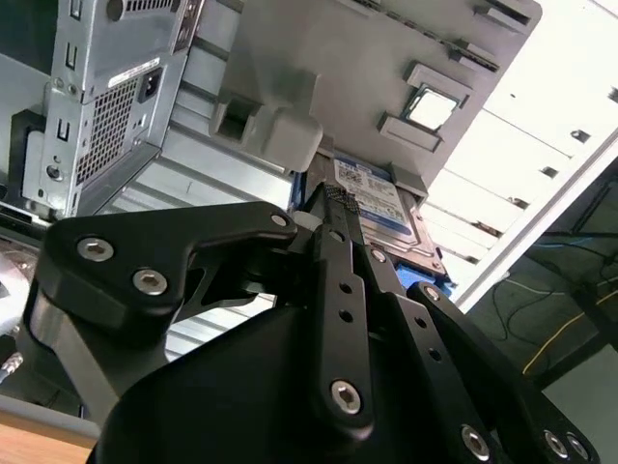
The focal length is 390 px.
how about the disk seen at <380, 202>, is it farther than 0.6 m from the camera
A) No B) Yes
A

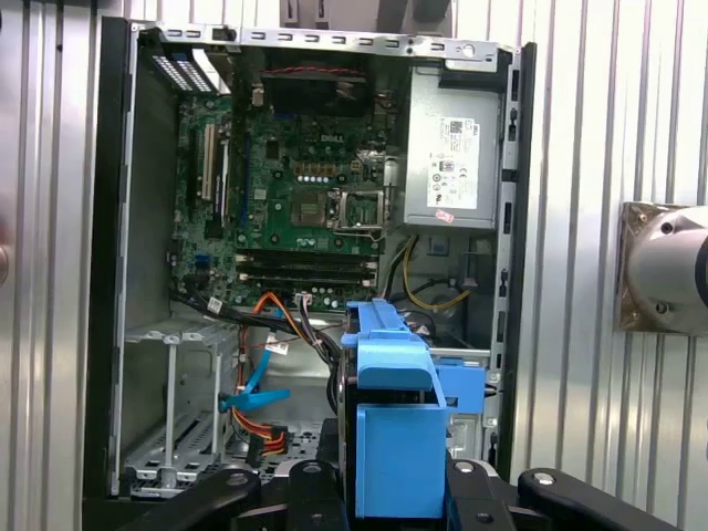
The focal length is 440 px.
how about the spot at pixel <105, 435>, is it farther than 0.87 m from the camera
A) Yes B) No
B

